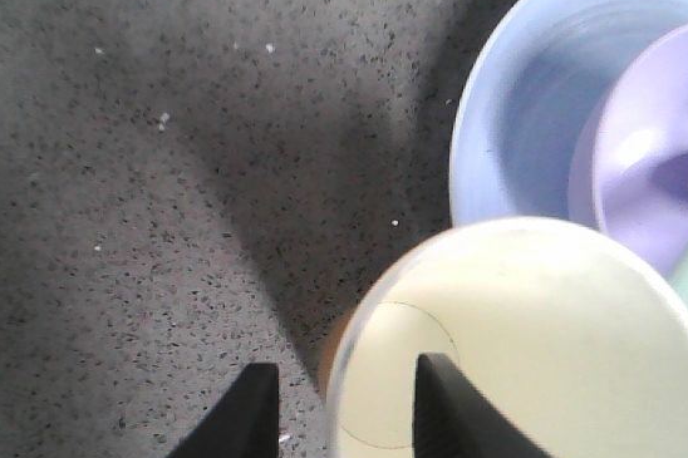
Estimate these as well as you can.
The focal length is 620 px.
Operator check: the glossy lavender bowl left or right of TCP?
right
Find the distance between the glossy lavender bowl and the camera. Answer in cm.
27.8
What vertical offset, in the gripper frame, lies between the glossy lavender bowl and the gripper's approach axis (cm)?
up by 2.8
